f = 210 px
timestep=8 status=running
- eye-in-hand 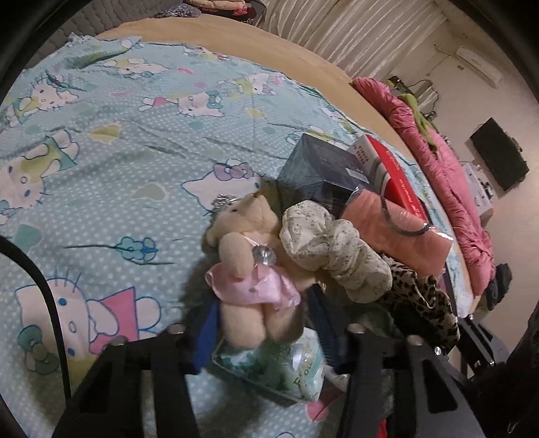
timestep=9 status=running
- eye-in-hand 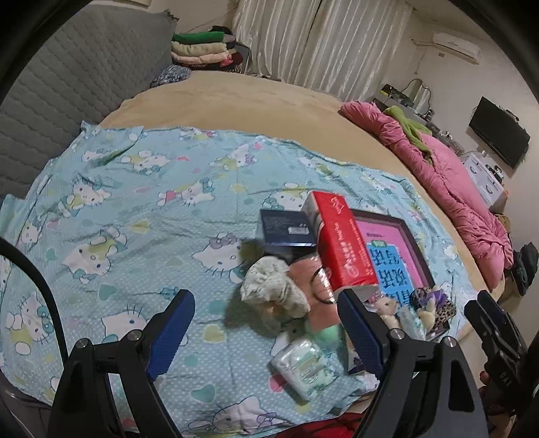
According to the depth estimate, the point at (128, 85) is 0.632 m from the camera.
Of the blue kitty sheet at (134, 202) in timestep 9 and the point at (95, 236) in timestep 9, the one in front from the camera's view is the point at (95, 236) in timestep 9.
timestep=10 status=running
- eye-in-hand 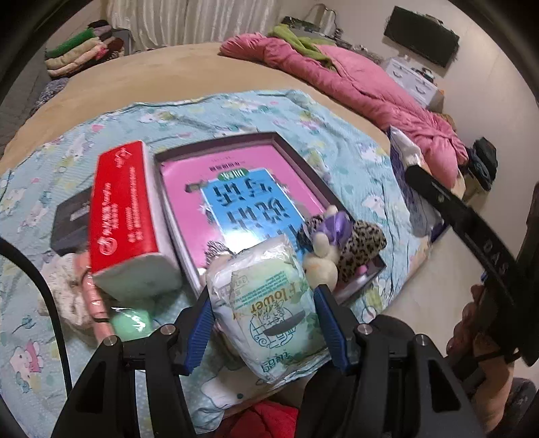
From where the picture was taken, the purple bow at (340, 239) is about 0.214 m away.
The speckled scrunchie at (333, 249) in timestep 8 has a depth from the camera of 0.107 m.
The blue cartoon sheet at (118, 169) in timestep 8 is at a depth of 0.135 m.
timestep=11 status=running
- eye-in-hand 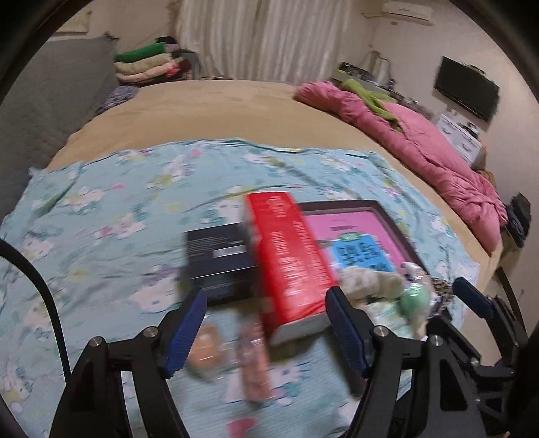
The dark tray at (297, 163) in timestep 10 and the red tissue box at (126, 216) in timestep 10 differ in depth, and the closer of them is the red tissue box.
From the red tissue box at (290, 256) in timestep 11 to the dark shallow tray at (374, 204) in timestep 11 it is 0.305 m.
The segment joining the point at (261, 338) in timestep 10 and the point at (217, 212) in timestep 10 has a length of 0.200 m.
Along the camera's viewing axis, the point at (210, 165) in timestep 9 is 0.444 m out.
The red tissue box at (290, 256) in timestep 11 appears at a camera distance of 0.213 m.
